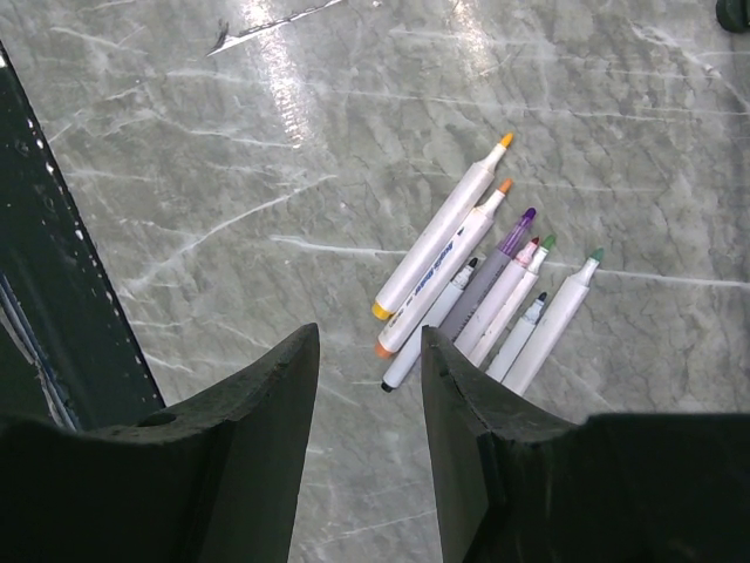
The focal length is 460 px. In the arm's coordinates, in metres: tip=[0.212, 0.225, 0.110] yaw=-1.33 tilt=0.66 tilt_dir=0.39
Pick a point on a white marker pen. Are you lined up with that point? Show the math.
White marker pen: at (410, 352)
Spot straight below the gripper: (395, 275)
Gap right in the picture ≈ 0.009 m
Gap up in the picture ≈ -0.042 m
Picture right, in the arm's axes = (cos(yaw), sin(yaw)) = (cos(-1.33), sin(-1.33)) = (0.238, -0.971)
Picture up, in the arm's axes = (-sin(yaw), cos(yaw)) = (0.971, 0.238)
Move = gap right × picture right + gap up × picture up = 0.009 × (0.238, -0.971) + (-0.042) × (0.971, 0.238) = (-0.039, -0.019) m
Goal = tip + move = (0.212, 0.225) + (-0.039, -0.019) = (0.173, 0.206) m
Length of the move = √((-0.039)² + (-0.019)²) = 0.043 m
Lined up (within 0.02 m)? 0.043 ≥ 0.02, so no
